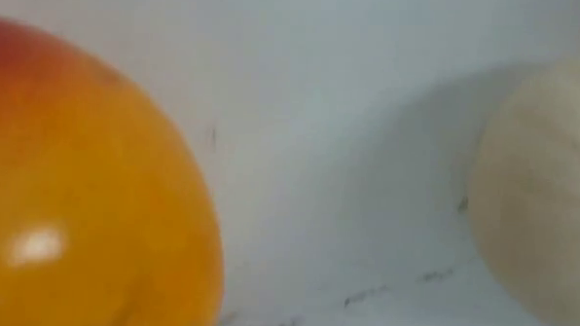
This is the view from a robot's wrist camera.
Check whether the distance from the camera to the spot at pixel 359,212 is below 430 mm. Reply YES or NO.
YES
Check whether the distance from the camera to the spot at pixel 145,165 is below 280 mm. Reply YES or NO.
YES
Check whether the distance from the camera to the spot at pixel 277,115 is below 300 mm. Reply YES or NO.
YES
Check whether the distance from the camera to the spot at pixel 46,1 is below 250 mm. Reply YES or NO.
YES
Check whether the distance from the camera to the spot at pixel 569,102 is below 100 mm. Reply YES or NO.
NO
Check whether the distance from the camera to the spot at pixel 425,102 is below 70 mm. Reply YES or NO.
NO
